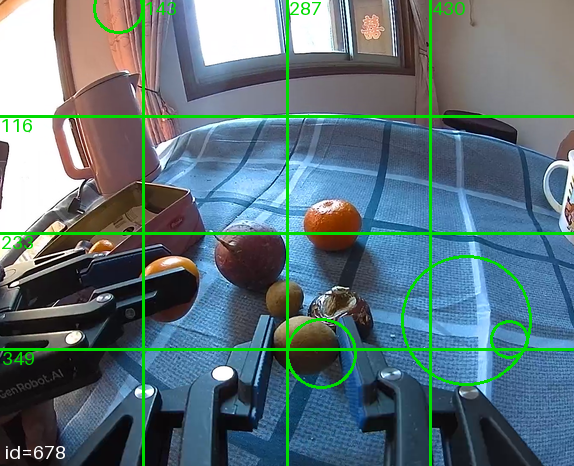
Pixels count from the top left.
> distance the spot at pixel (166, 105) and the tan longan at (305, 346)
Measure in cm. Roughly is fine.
114 cm.
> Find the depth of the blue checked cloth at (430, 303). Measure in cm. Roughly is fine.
16 cm.
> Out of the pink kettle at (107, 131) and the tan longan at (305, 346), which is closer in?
The tan longan.
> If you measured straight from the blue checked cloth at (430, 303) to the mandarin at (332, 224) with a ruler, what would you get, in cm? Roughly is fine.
10 cm.
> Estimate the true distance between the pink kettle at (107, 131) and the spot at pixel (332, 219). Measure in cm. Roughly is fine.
43 cm.
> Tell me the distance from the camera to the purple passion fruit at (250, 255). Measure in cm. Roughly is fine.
17 cm.
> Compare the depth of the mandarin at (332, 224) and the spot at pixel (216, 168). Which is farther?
The spot at pixel (216, 168).
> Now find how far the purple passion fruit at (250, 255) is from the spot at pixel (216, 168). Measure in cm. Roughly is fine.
28 cm.
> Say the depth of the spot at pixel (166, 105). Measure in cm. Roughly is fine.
93 cm.
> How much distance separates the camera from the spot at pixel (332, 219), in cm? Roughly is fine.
20 cm.
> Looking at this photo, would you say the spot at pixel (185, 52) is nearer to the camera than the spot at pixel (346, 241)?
No.
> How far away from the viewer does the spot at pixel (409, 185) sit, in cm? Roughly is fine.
29 cm.
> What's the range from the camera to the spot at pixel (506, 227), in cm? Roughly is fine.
21 cm.
